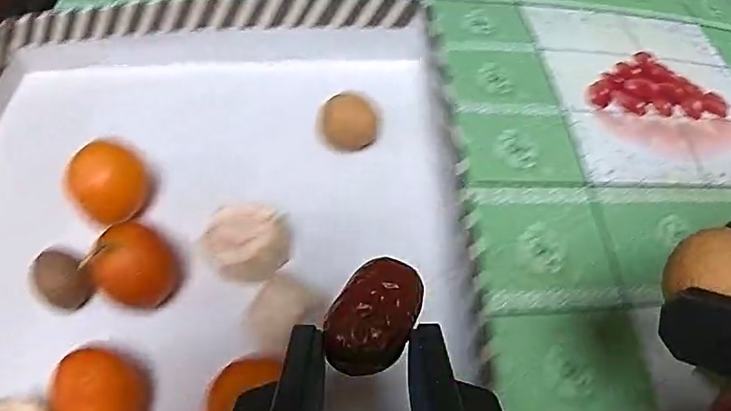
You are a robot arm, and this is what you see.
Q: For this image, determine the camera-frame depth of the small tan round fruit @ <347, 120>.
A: 22.4 cm
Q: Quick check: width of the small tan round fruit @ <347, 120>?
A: 2.4 cm
